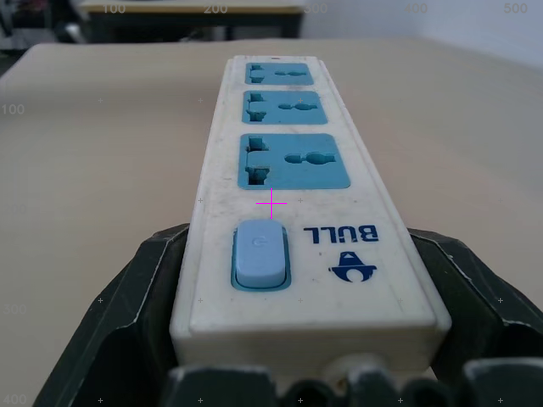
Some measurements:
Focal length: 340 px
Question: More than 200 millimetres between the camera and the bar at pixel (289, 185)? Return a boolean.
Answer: false

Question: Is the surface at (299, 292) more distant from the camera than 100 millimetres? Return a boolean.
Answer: false

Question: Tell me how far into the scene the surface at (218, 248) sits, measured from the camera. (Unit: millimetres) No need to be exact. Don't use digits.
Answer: seventy-three millimetres

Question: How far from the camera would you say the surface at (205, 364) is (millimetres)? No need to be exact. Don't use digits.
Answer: sixty-four millimetres

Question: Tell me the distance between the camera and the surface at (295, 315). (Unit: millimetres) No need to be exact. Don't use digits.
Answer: sixty-two millimetres

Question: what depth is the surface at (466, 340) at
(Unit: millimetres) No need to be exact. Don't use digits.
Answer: sixty-two millimetres

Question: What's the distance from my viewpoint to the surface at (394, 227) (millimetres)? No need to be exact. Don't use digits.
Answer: seventy-eight millimetres

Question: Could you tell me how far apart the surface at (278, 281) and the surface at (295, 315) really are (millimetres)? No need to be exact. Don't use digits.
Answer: eight millimetres

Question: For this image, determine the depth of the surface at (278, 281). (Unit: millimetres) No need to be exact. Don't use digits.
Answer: sixty-six millimetres

